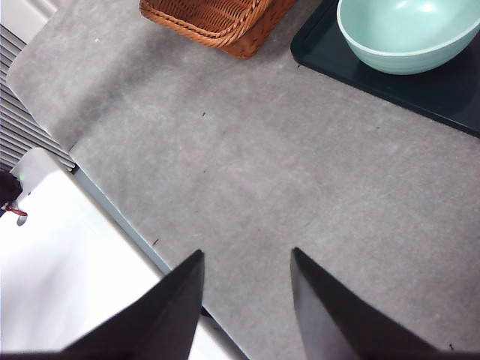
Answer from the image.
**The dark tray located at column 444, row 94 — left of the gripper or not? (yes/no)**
No

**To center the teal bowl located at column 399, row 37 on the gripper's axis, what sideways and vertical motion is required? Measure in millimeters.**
right 150, up 81

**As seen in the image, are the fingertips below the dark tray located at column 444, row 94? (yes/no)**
Yes

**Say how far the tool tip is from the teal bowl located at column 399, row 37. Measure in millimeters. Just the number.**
308

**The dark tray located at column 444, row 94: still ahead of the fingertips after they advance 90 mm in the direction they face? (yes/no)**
Yes

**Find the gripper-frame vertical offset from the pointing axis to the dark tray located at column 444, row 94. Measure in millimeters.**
up 34

